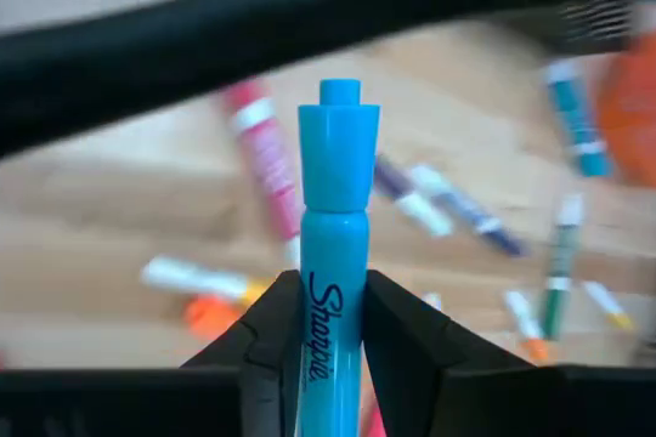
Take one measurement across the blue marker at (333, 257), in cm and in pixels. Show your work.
Actual size ≈ 1.6 cm
Opposite edges: (300, 257), (366, 258)
Size in pixels = √((366 − 300)² + (258 − 257)²) = 66 px
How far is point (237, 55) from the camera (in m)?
0.215
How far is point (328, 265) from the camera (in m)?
0.090
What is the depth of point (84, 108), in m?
0.182
